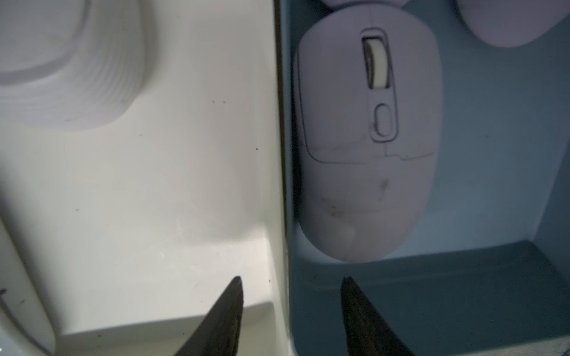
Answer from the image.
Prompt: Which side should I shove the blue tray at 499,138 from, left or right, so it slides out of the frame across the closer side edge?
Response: Left.

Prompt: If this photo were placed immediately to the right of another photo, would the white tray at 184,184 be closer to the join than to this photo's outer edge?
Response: Yes.

